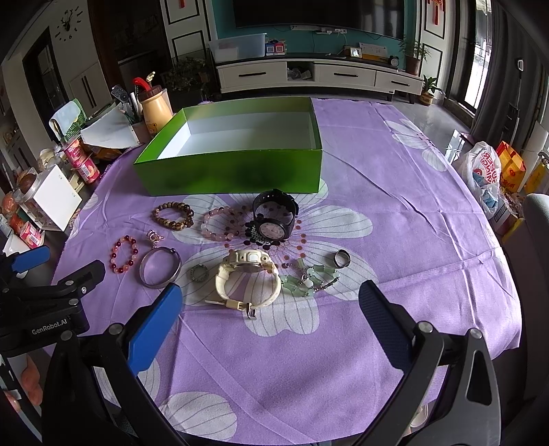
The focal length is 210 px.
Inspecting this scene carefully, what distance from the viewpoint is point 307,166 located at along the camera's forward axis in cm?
25.5

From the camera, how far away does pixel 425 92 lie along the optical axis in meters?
1.570

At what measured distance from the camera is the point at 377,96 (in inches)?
64.68

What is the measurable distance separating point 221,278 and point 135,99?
1.752 ft

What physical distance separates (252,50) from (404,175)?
5.791 ft

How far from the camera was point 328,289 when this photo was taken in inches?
8.24

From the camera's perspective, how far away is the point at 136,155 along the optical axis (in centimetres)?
42.0

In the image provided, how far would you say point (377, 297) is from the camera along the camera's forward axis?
0.086 metres

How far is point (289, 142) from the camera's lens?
373 millimetres

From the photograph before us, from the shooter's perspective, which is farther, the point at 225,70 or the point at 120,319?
the point at 225,70

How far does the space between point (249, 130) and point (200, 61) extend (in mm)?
1757

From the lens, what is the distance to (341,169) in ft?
1.065

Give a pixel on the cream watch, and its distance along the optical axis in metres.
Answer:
(248, 279), 0.225 metres

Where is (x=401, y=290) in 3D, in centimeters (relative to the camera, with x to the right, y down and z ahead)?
(14.5, 7.5, 19.5)

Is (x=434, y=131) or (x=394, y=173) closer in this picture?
(x=394, y=173)

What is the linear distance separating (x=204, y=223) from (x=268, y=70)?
1779mm

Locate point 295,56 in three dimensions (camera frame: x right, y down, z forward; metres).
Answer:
(0.210, -1.440, 1.398)

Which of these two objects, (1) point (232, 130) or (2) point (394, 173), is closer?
(2) point (394, 173)
